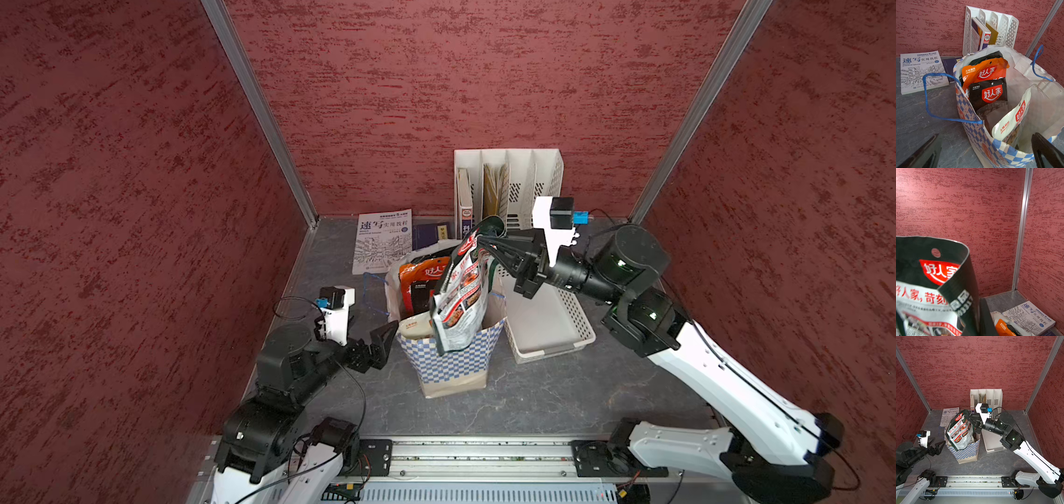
**From the camera, how far is the orange packet near (984, 70), in mm? Number only.**
288

**lateral delta fingertips to the orange packet near (984, 70)
In mm, please.**
left by 7

